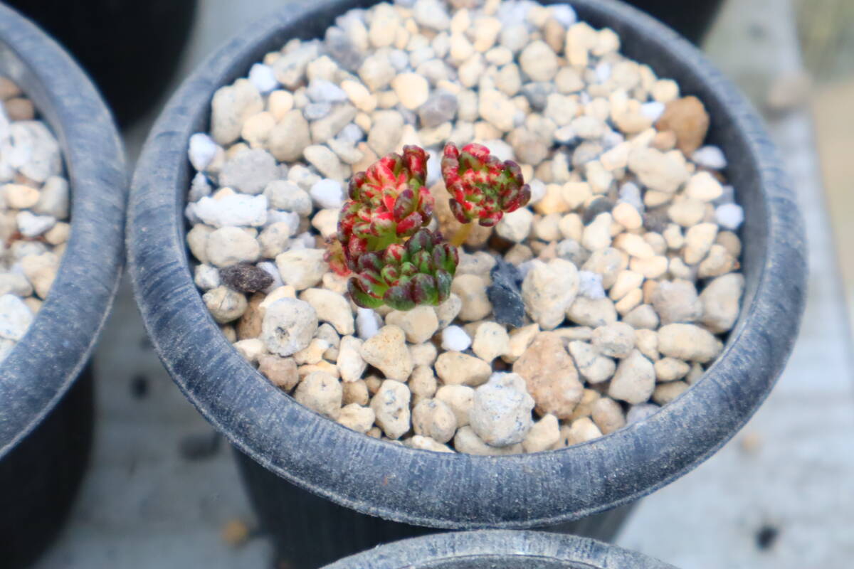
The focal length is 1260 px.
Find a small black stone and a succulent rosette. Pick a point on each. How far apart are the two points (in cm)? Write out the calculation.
Small black stone: pixel (507, 294), depth ≈ 18.8 cm
Succulent rosette: pixel (385, 205), depth ≈ 17.6 cm
Gap across the image ≈ 2.2 cm
Depth gap = 18.8 − 17.6 = 1.2 cm
Straight-line distance = √(gap across the image² + depth gap²) = √(2.2² + 1.2²) = 2.5 cm
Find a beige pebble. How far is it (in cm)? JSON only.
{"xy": [462, 368], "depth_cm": 18.7}
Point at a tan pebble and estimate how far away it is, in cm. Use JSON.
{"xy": [550, 375], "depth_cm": 18.7}
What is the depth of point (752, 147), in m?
0.200
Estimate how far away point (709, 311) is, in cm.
19.3
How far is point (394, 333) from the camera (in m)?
0.184
